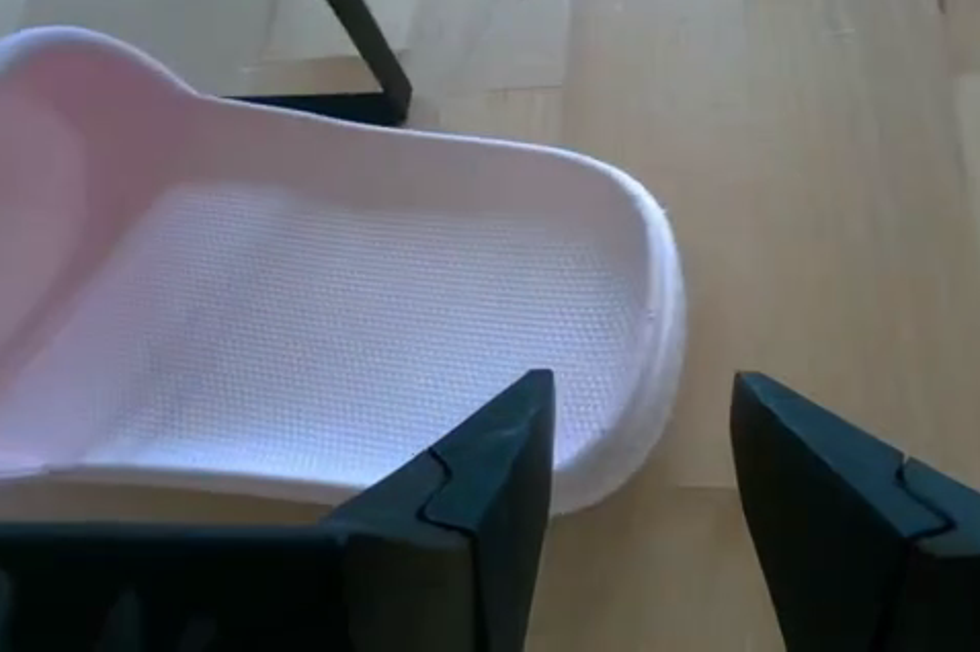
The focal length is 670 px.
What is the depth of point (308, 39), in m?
0.20
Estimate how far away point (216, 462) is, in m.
0.14
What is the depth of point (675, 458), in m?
0.14
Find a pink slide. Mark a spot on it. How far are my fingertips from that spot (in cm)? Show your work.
Where the fingertips would meet: pixel (645, 405), depth ~ 11.0 cm
Pink slide: pixel (242, 286), depth ~ 15.0 cm
Ahead = object depth - fingertip depth = 15.0 - 11.0 = 4.0 cm
Right of the fingertips ~ -8.8 cm
Down from the fingertips ~ -2.0 cm
Total distance = sqrt(ahead**2 + right**2 + down**2) = sqrt(4.0**2 + (-8.8)**2 + (-2.0)**2) = 9.9 cm
